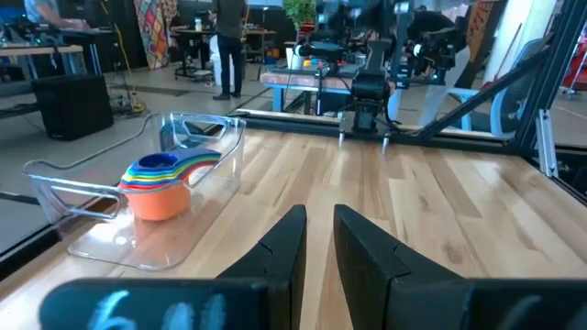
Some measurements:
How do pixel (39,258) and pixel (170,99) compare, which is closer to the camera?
pixel (39,258)

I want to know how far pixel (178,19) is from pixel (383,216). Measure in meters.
5.48

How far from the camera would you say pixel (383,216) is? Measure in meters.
0.44

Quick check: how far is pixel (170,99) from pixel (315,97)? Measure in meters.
2.87

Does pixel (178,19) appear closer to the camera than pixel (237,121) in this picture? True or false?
false

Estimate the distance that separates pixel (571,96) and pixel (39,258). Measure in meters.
5.44

